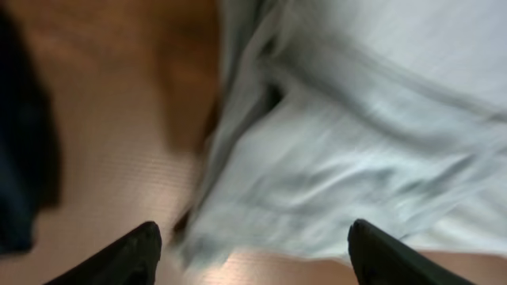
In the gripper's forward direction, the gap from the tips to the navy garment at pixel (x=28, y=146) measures 3.9 cm.
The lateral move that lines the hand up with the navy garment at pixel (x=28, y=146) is 10.9 cm to the left.
